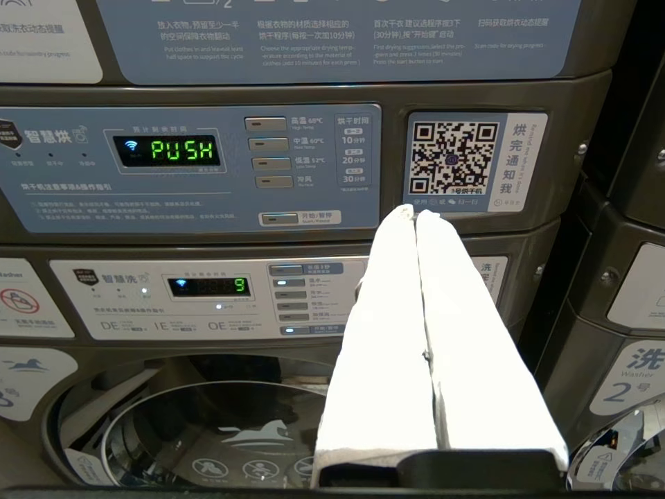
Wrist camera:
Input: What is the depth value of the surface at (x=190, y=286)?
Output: 16.6 inches
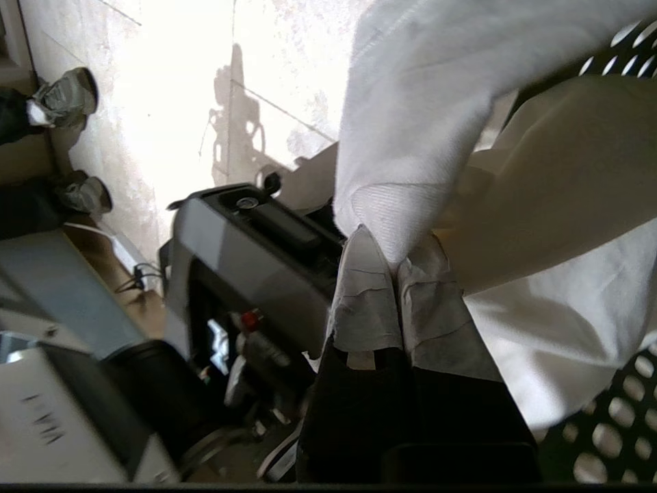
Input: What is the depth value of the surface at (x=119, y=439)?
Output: 16.5 inches
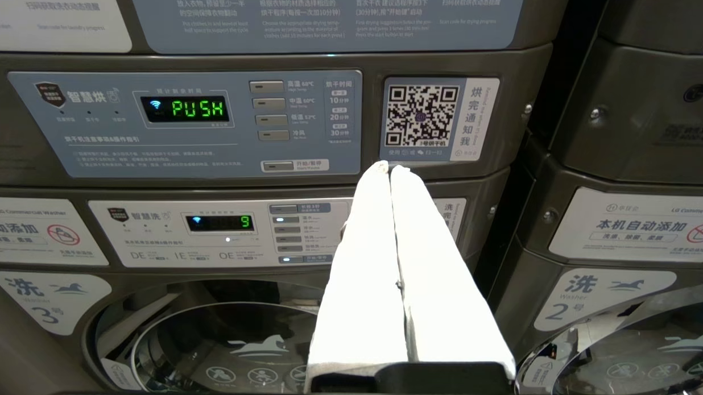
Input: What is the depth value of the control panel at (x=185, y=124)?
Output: 12.9 inches
